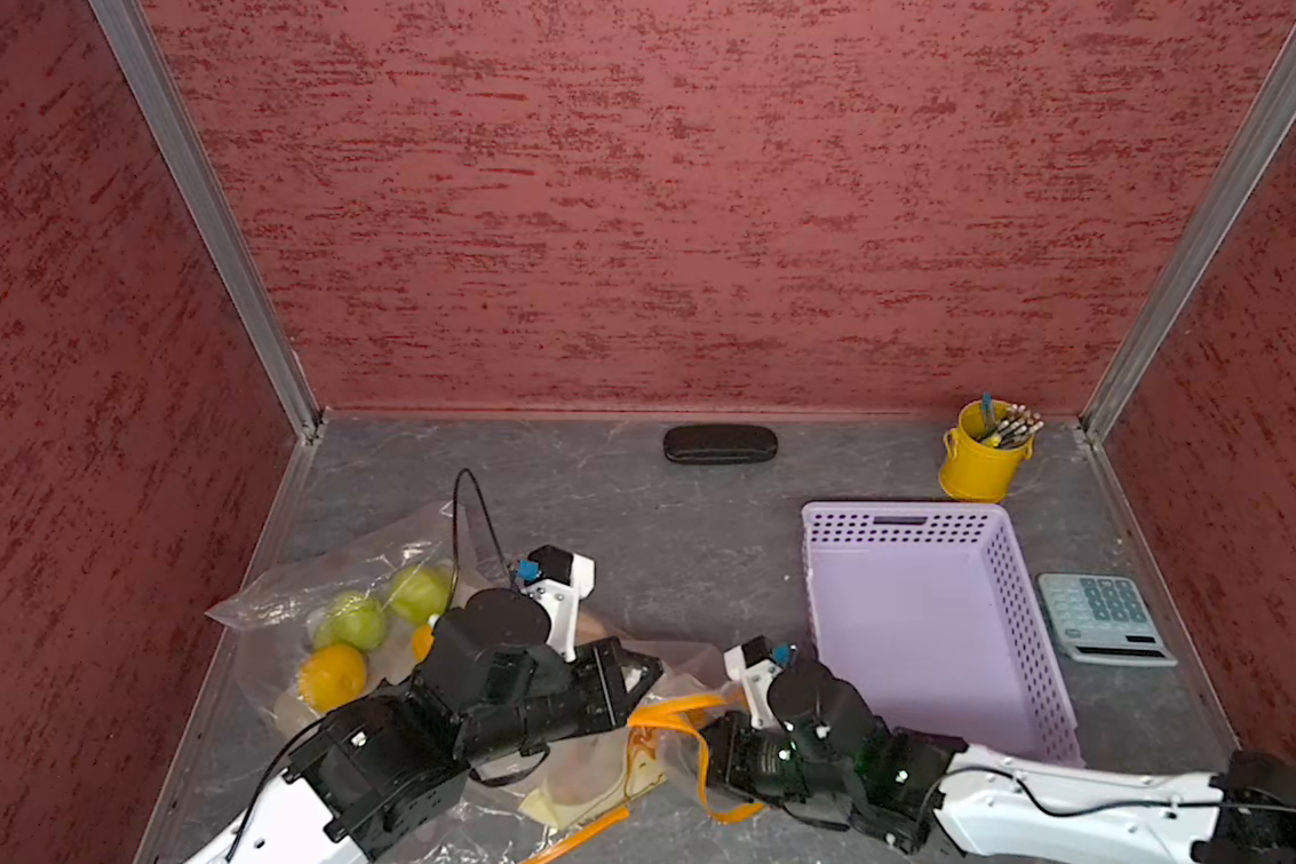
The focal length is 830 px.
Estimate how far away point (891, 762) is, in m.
0.654
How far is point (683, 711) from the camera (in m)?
0.671
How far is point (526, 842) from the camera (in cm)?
83.4
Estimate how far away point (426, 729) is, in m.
0.535
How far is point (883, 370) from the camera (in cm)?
119.2
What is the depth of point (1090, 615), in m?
1.006
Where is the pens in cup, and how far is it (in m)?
(1004, 425), 0.997 m
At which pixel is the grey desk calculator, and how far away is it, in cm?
(1097, 619), 100.1 cm
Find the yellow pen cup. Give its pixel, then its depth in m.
(980, 458), 1.075 m
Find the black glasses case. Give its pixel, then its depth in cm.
(696, 441), 118.1 cm
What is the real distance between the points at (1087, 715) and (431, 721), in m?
0.760
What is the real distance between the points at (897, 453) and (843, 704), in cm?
63.4
